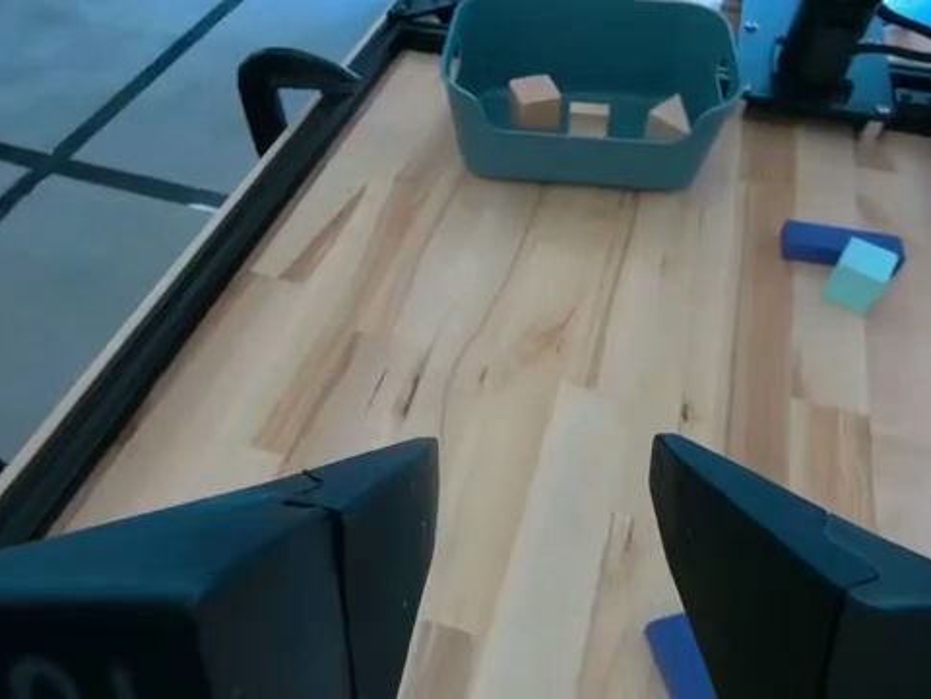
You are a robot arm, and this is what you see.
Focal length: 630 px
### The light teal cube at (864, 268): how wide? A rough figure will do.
Approximately 3 centimetres.

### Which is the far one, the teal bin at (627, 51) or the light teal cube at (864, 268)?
The teal bin.

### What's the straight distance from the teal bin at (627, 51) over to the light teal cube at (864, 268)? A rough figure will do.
Approximately 25 centimetres.

